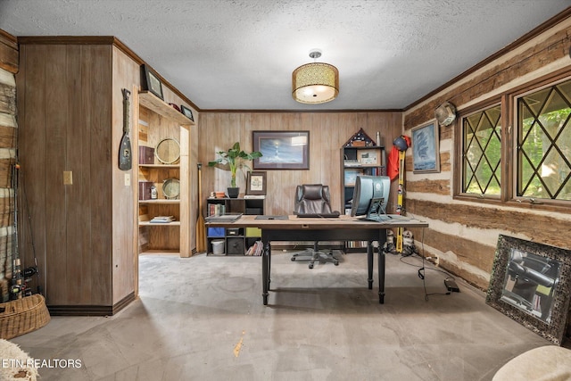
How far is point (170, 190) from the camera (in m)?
4.234
